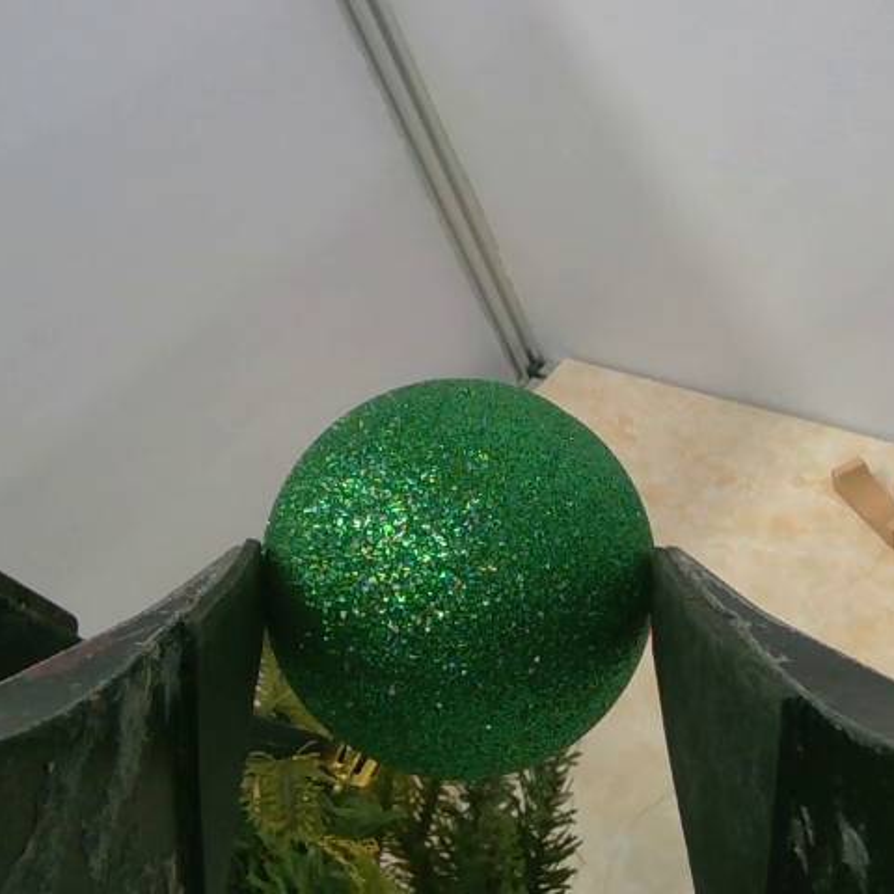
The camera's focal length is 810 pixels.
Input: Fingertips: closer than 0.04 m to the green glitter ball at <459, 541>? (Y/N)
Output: Y
